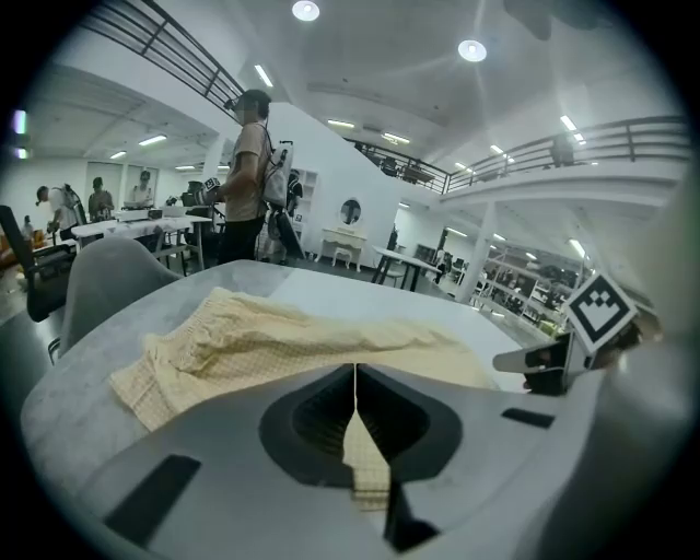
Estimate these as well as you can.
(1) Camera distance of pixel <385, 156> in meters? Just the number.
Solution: 4.94
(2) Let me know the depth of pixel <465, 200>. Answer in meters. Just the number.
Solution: 3.59
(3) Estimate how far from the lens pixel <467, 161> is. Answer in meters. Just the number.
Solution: 5.43
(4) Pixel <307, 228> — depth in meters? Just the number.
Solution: 3.59
